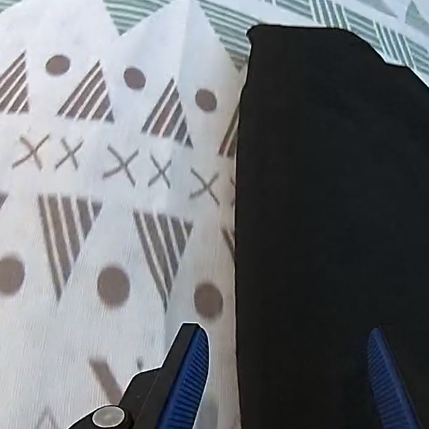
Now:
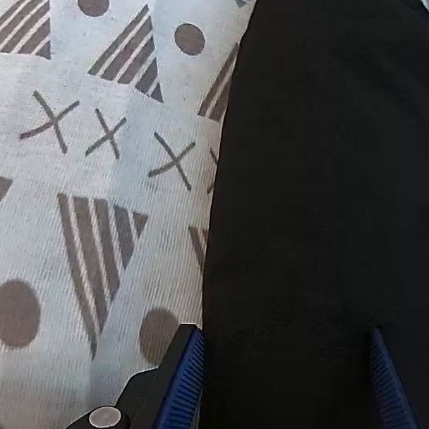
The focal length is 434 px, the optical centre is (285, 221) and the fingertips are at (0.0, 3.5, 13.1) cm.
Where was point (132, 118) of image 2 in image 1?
[175, 160]
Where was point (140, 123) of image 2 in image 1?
[180, 163]
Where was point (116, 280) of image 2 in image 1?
[176, 264]
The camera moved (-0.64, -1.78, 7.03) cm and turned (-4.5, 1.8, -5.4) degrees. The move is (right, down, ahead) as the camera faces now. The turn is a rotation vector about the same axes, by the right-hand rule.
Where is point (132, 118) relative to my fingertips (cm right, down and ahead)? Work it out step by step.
In image 1: (175, 160)
Lens distortion: too large to triangulate
Depth by eye ≈ 14.0 cm
Right of the camera ≈ -5.3 cm
Down from the camera ≈ -3.5 cm
From the fingertips = (right, down, depth) − fingertips = (-5.3, -3.5, 14.0) − (0.0, 3.5, 13.1) = (-5.3, -7.0, 0.9) cm
Between the fingers? no
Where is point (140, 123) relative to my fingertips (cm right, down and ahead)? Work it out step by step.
In image 1: (180, 163)
Lens distortion: too large to triangulate
Depth by eye ≈ 14.1 cm
Right of the camera ≈ -5.0 cm
Down from the camera ≈ -3.4 cm
From the fingertips = (right, down, depth) − fingertips = (-5.0, -3.4, 14.1) − (0.0, 3.5, 13.1) = (-5.0, -6.9, 1.0) cm
Between the fingers? no
